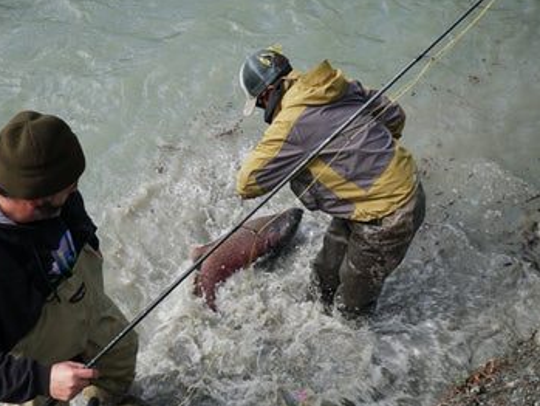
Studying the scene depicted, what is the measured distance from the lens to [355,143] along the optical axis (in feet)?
14.2

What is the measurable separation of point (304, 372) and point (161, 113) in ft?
13.4

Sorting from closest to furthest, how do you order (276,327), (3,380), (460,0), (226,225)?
(3,380) → (276,327) → (226,225) → (460,0)

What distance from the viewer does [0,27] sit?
29.1 ft

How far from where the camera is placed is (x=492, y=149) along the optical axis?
7208 mm

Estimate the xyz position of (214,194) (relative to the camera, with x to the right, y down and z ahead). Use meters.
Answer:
(-0.62, -0.08, 6.66)

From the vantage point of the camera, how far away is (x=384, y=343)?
514 centimetres

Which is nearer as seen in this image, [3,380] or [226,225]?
[3,380]

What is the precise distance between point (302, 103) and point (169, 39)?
5135 millimetres

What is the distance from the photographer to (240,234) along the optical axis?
5840mm

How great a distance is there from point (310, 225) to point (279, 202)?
0.52 metres

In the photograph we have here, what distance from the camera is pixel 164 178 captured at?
269 inches

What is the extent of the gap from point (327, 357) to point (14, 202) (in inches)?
122

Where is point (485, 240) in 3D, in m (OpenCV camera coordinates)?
(1.97, 0.37, 6.06)

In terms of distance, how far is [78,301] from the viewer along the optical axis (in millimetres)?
3568

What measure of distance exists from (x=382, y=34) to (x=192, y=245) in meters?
4.48

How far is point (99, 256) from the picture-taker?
393 centimetres

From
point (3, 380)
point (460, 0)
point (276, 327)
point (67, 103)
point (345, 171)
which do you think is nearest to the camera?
point (3, 380)

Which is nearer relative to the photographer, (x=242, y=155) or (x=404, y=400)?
(x=404, y=400)

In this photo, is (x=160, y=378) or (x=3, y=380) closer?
(x=3, y=380)

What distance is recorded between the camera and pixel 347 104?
4.41m

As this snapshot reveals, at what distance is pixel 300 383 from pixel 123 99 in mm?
4639

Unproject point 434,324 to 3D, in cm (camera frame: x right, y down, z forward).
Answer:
(134, 103, 530)
